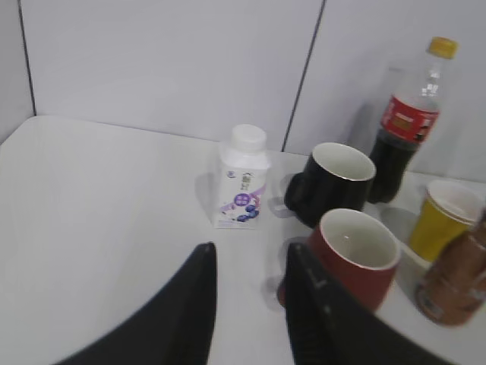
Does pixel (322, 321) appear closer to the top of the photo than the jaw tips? no
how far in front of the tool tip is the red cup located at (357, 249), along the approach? 9.6 in
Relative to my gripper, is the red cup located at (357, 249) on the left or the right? right
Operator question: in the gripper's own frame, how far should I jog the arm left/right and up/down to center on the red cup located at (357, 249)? 4.6 in right, 5.7 in down
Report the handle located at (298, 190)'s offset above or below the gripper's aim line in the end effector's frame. 4.8 in down
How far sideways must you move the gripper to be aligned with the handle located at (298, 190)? 2.6 in right
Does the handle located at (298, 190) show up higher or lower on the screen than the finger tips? higher
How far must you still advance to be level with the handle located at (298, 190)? 13.5 in
